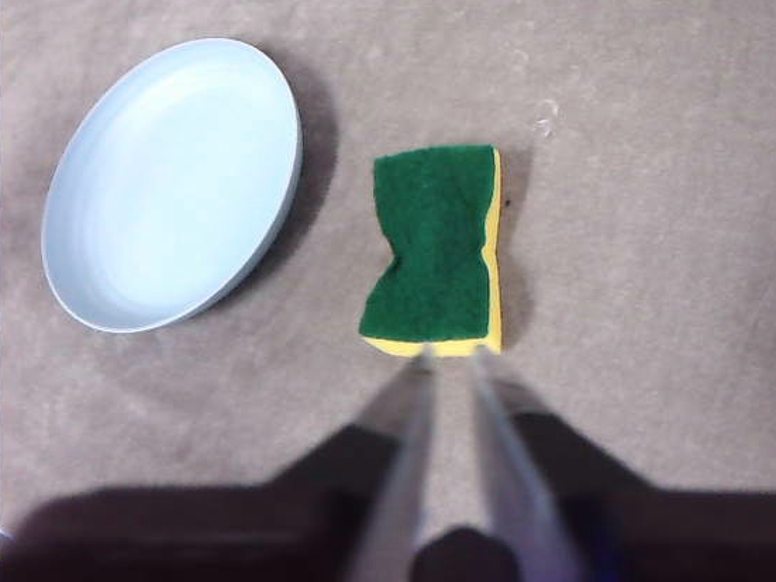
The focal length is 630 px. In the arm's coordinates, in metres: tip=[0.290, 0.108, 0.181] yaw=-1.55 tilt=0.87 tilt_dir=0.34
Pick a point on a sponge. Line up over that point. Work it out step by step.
Sponge: at (435, 296)
Going straight down, the gripper lands at: (584, 457)
Gap right in the picture ~ -0.059 m
Gap up in the picture ~ 0.068 m
Picture right, in the arm's axes = (cos(yaw), sin(yaw)) = (cos(-1.55), sin(-1.55)) = (0.021, -1.000)
Picture up, in the arm's axes = (-sin(yaw), cos(yaw)) = (1.000, 0.021)
Move = gap right * picture right + gap up * picture up = -0.059 * (0.021, -1.000) + 0.068 * (1.000, 0.021) = (0.067, 0.060) m
Goal = tip + move = (0.290, 0.108) + (0.067, 0.060) = (0.357, 0.168) m
Length of the move = sqrt(0.067**2 + 0.060**2) = 0.090 m
Lined up already (within 0.02 m)? 0.090 >= 0.02, so no
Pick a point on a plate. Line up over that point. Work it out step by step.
Plate: at (172, 188)
Going straight down, the gripper lands at: (584, 457)
Gap right in the picture ~ -0.255 m
Gap up in the picture ~ 0.174 m
Picture right, in the arm's axes = (cos(yaw), sin(yaw)) = (cos(-1.55), sin(-1.55)) = (0.021, -1.000)
Picture up, in the arm's axes = (-sin(yaw), cos(yaw)) = (1.000, 0.021)
Move = gap right * picture right + gap up * picture up = -0.255 * (0.021, -1.000) + 0.174 * (1.000, 0.021) = (0.169, 0.259) m
Goal = tip + move = (0.290, 0.108) + (0.169, 0.259) = (0.459, 0.367) m
Length of the move = sqrt(0.169**2 + 0.259**2) = 0.309 m
Lined up already (within 0.02 m)? 0.309 >= 0.02, so no
